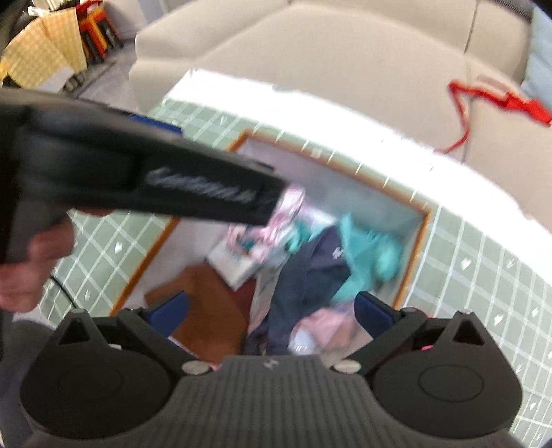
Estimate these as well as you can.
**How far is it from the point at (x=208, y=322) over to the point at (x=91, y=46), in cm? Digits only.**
266.2

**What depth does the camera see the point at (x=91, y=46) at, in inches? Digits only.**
56.7

